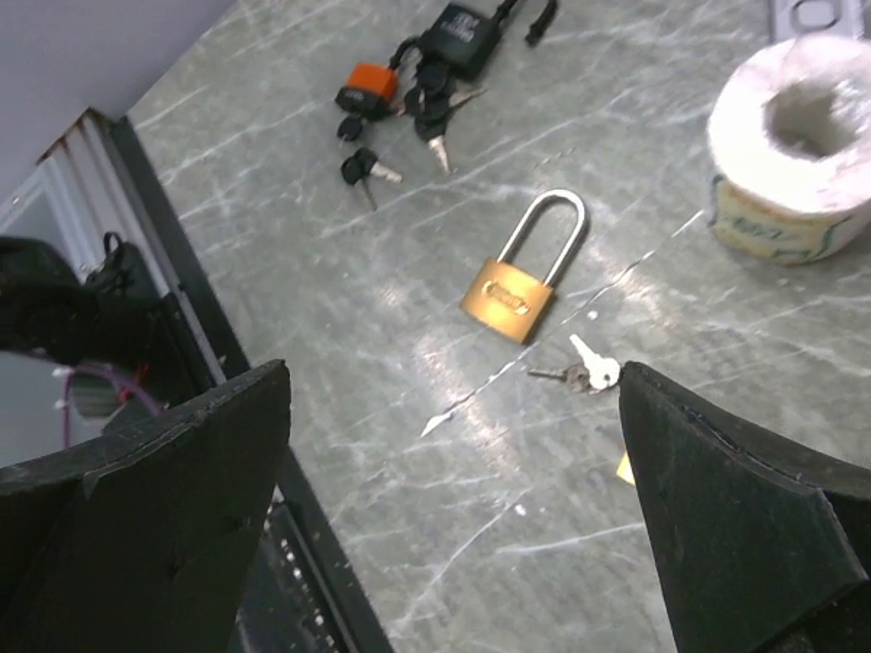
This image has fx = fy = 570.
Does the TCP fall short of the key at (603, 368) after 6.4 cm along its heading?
Yes

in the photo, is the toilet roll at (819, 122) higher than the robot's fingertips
Yes

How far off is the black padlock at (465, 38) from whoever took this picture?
Around 46 cm

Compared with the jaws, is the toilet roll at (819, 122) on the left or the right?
Right

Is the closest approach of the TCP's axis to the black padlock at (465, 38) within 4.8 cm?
No

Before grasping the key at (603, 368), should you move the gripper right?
Yes

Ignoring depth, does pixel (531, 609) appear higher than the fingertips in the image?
No

